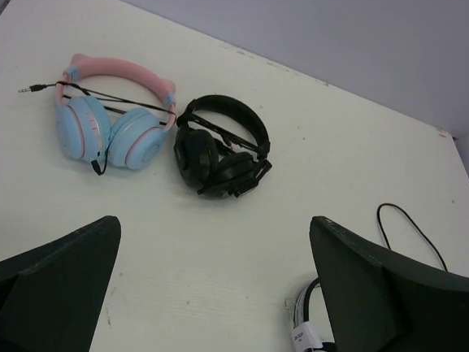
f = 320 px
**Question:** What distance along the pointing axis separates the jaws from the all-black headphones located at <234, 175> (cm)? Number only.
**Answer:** 21.2

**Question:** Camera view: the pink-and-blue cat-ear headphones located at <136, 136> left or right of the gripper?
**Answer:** left

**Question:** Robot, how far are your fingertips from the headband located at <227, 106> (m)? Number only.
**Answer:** 0.442

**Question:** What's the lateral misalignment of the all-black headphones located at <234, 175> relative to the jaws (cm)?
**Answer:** right by 1.7

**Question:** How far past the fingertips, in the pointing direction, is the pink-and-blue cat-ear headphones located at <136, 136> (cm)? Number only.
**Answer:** 22.5

